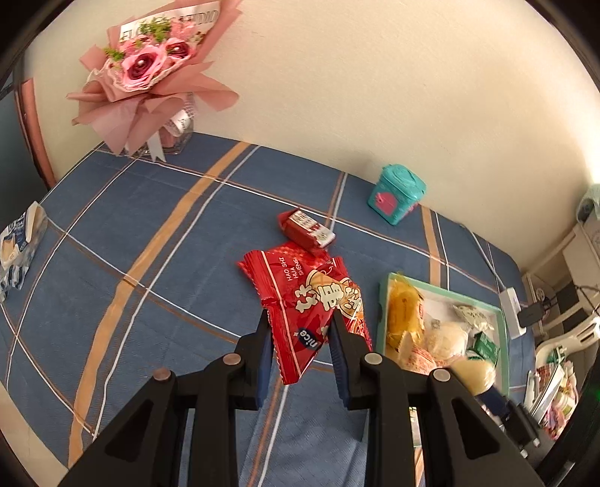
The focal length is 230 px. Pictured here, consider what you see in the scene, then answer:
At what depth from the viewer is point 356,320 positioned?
11.5 centimetres

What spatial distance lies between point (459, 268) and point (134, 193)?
63.8 cm

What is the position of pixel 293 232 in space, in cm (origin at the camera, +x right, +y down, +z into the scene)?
(-0.8, -3.4, 31.5)

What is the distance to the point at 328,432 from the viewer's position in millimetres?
202

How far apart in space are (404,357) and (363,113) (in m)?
0.412

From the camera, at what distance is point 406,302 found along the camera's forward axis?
26.4cm

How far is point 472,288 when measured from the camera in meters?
0.364

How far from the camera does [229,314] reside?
0.851 feet

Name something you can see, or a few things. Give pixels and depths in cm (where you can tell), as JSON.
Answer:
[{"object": "blue-white packet", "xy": [18, 247]}, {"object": "red snack bag", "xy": [311, 299], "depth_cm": 11.1}, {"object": "pink bouquet", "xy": [149, 82]}]

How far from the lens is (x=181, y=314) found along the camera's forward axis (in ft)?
0.802

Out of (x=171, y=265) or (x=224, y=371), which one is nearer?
(x=224, y=371)

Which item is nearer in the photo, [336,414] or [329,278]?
[329,278]

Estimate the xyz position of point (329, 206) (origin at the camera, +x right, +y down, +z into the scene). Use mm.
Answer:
(54, -88, 393)

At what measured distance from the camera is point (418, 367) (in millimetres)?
209

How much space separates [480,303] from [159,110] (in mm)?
632

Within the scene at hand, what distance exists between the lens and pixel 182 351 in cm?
22.2

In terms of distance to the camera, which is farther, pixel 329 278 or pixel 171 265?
pixel 171 265

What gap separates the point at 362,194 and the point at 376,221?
0.071m
